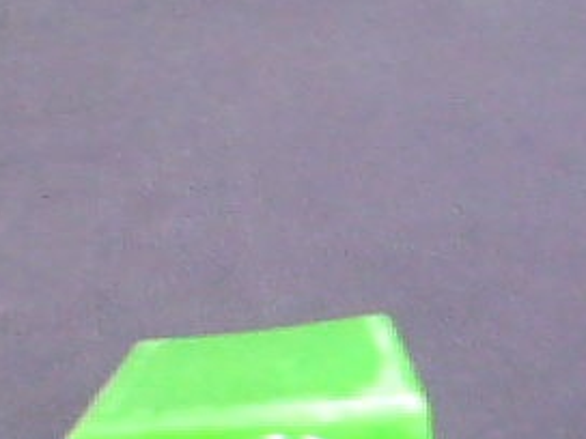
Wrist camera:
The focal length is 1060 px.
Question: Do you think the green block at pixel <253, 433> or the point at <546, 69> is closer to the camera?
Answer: Closer: the green block at pixel <253, 433>

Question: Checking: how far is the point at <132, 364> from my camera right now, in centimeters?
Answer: Maybe 12.0 cm.

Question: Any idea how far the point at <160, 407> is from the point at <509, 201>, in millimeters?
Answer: About 491 mm, straight-line.

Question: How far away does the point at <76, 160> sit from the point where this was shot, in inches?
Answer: The depth is 23.1 in.

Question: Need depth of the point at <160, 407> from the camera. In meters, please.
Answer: The camera is 0.102 m from the point at <160, 407>.

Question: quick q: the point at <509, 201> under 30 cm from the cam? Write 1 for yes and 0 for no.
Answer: 0

